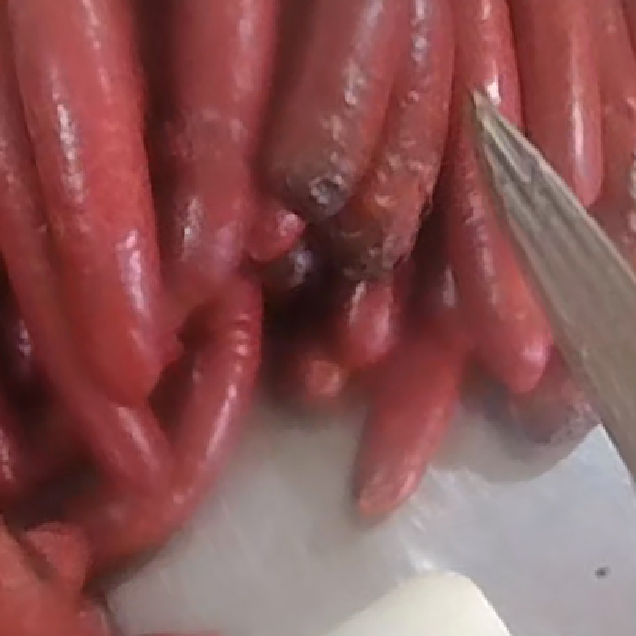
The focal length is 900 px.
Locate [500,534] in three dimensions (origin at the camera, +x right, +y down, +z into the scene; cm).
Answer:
(8.2, 10.0, 43.2)

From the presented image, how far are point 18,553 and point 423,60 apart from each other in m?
0.25

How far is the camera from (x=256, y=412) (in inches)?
17.62

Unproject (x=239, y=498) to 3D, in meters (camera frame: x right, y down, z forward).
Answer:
(-0.038, 0.086, 0.426)

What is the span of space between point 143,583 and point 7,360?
12.2cm

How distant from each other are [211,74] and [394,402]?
178mm

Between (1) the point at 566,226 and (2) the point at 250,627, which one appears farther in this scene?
(2) the point at 250,627

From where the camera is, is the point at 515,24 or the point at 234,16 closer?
the point at 234,16

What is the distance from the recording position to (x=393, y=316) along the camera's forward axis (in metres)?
0.41

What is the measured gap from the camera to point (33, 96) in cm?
29.5

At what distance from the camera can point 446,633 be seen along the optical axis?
39.1cm

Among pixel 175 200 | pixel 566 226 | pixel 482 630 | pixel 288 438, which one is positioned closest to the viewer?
pixel 566 226

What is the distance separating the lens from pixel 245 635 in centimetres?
40.0

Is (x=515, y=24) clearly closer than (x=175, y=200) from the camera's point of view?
No

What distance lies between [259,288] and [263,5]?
0.13m

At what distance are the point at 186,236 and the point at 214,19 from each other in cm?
8.1

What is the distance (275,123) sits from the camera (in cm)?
32.3

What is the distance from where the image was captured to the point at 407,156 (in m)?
0.36

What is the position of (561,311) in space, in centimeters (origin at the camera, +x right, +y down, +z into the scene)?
(7.1, -0.2, 28.5)

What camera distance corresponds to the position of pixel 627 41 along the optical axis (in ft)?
1.51

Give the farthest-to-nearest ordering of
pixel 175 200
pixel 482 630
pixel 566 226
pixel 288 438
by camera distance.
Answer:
1. pixel 288 438
2. pixel 482 630
3. pixel 175 200
4. pixel 566 226

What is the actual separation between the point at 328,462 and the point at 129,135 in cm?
20.3

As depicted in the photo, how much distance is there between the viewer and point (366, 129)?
32.8 cm
